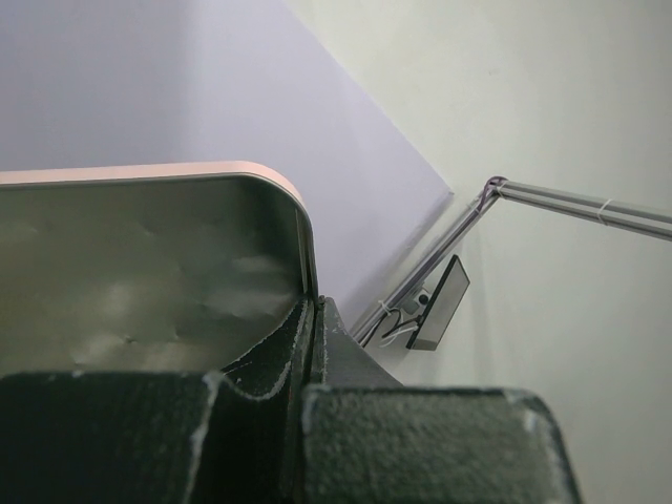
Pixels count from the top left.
The estimated depth of the spot at pixel (671,376) from the camera is 148.2 centimeters.
The spot at pixel (536,303) appears at a camera distance of 122.3 centimeters.
Weighing the spot at pixel (109,359) against the spot at pixel (113,150) for camera distance, the nearer is the spot at pixel (109,359).
The straight-line distance between the spot at pixel (621,319) and the spot at pixel (536,303) is 36.3 centimeters.
Along the camera's viewing axis, the spot at pixel (582,207) is 69.2 centimeters out.
A string stretched from the spot at pixel (671,376) to the spot at pixel (582,207) would measure 124.6 centimeters.
Along the camera's viewing axis, the spot at pixel (621,319) is 133.5 centimeters out.
In the real scene, the spot at pixel (109,359) and the spot at pixel (170,328) are separated by 2.8 centimeters, point to point.
